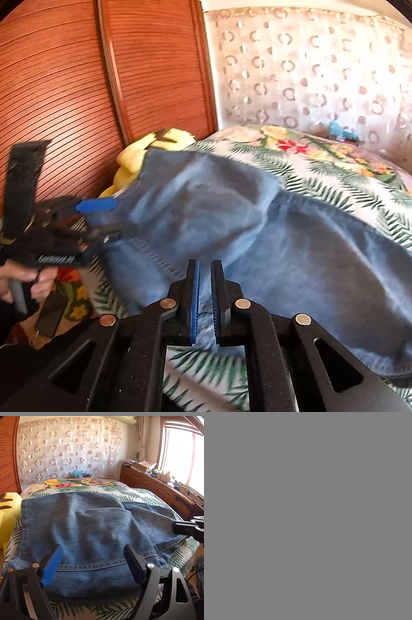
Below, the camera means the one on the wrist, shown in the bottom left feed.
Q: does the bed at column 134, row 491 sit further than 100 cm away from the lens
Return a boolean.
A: false
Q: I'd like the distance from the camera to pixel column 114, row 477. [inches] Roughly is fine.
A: It's about 81 in away.
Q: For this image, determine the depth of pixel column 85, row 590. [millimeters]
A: Looks like 98 mm.
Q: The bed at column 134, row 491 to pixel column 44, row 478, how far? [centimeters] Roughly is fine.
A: Around 178 cm, point to point.
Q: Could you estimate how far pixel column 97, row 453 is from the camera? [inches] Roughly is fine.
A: It's roughly 64 in from the lens.
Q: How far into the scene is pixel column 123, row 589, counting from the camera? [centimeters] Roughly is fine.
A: The depth is 10 cm.
